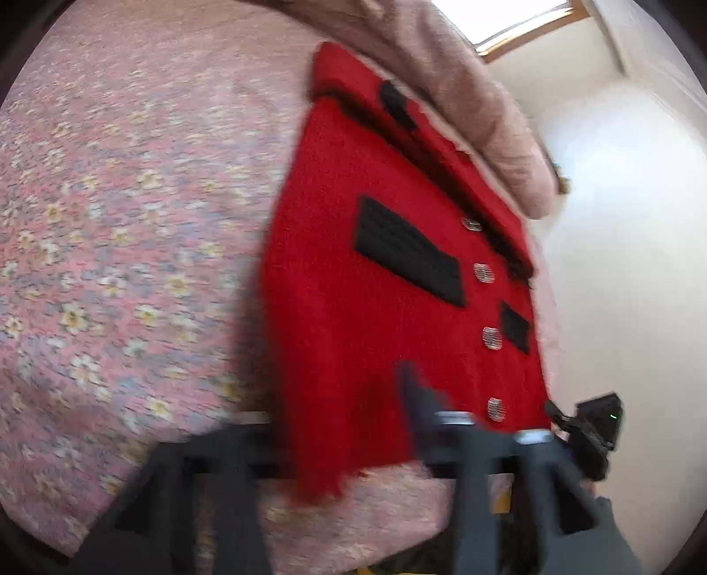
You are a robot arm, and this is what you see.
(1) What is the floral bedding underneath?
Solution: The floral bedding is underneath a red garment.
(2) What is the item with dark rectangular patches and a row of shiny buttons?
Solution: It is a red knitted cardigan.
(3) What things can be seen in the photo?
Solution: Red cardigan, floral bedding, gripper jaws, pale wall, window
(4) camera distance: the surface at (384, 129) less than the surface at (491, 439)? (yes/no)
Solution: no
(5) Does the spot at (477, 102) or the small red knitted cardigan at (380, 282) sit farther from the camera?
Solution: The spot at (477, 102) is further.
